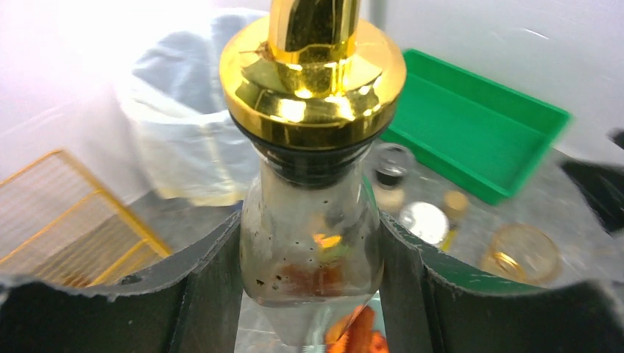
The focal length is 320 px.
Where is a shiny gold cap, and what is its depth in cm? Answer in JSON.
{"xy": [313, 73], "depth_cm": 7.0}
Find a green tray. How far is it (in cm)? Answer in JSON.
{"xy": [477, 130], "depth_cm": 66.4}
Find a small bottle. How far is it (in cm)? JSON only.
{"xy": [455, 200], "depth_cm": 40.7}
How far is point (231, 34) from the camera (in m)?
0.507
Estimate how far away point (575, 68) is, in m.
0.557
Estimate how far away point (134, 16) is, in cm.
47.4
